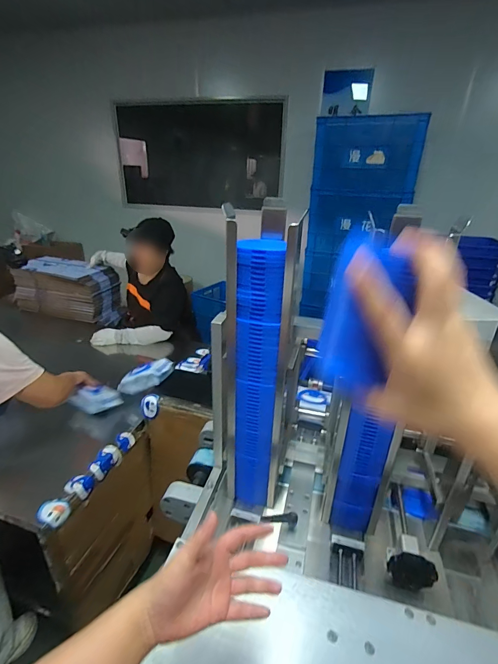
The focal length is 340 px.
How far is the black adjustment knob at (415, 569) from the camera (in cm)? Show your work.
Edge pixels: (387, 571), (437, 571)
Actual size ≈ 8.5 cm
Size in the image = 437 − 387 = 50 px
Distance from the camera = focal length × actual size / size in the image = 340 × 8.5 / 50 = 57.8 cm
